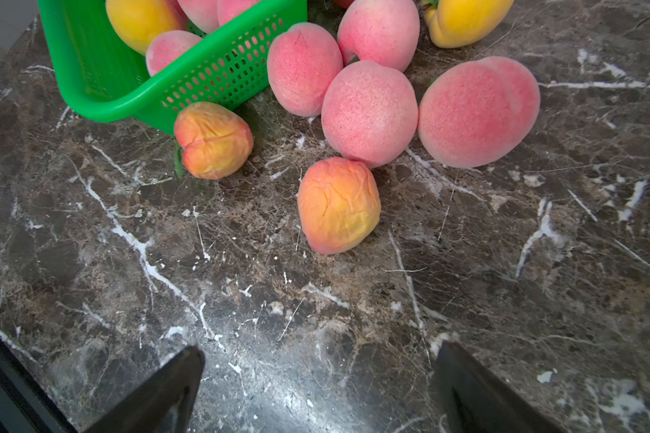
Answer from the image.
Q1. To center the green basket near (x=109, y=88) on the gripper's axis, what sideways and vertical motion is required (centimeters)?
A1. left 22.2 cm; up 8.5 cm

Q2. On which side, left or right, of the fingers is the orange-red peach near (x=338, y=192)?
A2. right

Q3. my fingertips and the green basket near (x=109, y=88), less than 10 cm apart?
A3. no

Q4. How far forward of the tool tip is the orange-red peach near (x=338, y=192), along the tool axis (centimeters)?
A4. 10.1 cm

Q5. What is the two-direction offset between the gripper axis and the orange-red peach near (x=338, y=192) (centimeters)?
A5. right 1.1 cm; up 2.4 cm

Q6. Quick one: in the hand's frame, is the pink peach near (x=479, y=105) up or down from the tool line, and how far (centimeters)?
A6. up 7.6 cm

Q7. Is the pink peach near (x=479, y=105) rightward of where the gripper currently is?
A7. yes

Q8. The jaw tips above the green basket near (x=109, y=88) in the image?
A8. no

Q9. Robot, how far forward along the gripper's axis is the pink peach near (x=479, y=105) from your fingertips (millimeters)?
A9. 121 mm

